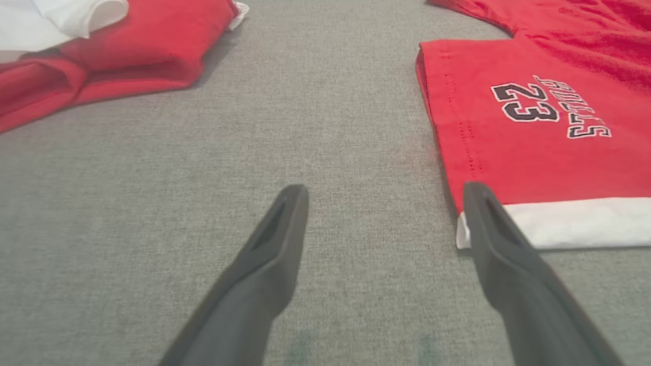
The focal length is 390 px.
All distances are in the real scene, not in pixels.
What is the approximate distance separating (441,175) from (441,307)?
64mm

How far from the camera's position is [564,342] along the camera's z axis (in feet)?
0.195

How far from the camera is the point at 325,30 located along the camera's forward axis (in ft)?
0.950

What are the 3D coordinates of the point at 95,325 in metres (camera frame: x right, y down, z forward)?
(-0.083, 0.052, 0.162)

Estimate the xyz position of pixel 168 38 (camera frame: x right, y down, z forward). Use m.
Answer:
(-0.088, -0.081, 0.227)

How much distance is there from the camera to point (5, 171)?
0.210 meters

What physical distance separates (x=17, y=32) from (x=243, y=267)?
0.228 metres

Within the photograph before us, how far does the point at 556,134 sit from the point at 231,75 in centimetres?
19.4

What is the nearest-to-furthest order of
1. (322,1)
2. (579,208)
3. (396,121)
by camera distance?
1. (579,208)
2. (396,121)
3. (322,1)

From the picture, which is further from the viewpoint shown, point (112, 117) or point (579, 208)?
point (112, 117)

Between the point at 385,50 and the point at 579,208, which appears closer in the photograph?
the point at 579,208

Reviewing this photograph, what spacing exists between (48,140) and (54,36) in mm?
57

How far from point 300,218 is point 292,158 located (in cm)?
11.0

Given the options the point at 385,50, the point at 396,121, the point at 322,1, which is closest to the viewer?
the point at 396,121

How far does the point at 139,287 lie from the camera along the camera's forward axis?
0.170 meters

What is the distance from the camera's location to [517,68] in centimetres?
22.8

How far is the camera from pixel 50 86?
0.230m

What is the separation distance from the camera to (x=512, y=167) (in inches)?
7.12

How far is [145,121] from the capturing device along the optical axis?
225mm

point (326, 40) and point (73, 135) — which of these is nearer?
point (73, 135)

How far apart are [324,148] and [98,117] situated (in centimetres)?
12.6

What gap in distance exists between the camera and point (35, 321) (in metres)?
0.164

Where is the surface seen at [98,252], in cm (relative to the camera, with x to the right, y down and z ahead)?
(-9.2, 2.8, 17.9)
